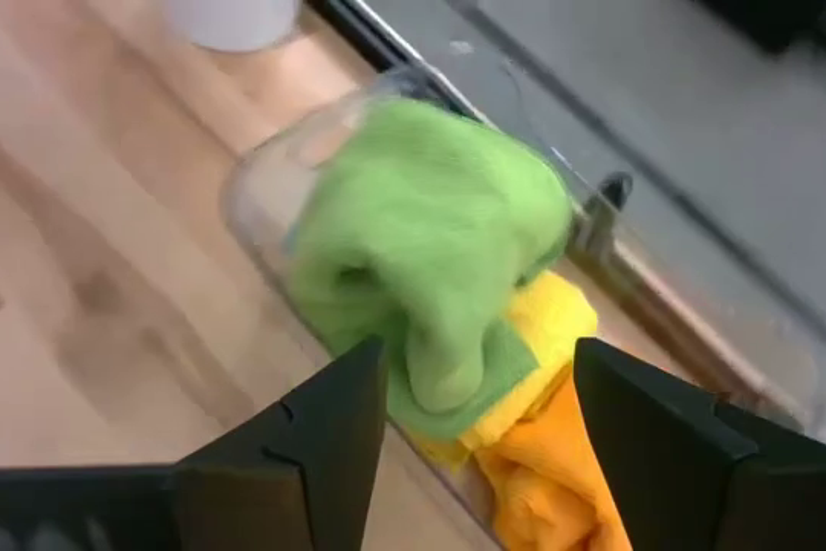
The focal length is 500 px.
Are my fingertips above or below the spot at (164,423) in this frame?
above
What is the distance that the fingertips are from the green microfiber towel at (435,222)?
81 mm
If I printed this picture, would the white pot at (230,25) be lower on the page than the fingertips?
no
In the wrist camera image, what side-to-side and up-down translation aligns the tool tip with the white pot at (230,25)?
157 mm left and 97 mm up
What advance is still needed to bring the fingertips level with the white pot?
275 mm
